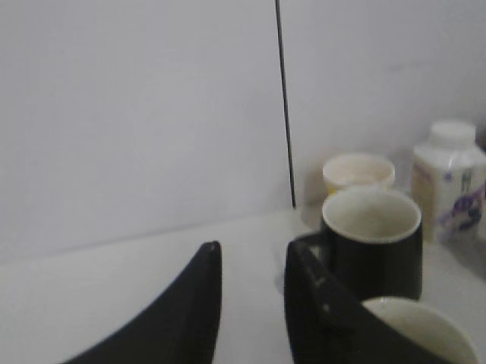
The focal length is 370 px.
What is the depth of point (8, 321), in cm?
38.0
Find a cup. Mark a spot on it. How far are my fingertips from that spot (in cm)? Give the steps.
Where the fingertips would meet: at (251, 279), depth ~ 12.0 cm
Cup: at (372, 227), depth ~ 36.3 cm
Forward = object depth - fingertip depth = 36.3 - 12.0 = 24.3 cm
Right of the fingertips ~ 12.3 cm
Down from the fingertips ~ 2.1 cm
Straight-line distance = sqrt(forward**2 + right**2 + down**2) = sqrt(24.3**2 + 12.3**2 + 2.1**2) = 27.3 cm
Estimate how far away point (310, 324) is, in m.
0.082
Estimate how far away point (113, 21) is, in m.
0.371
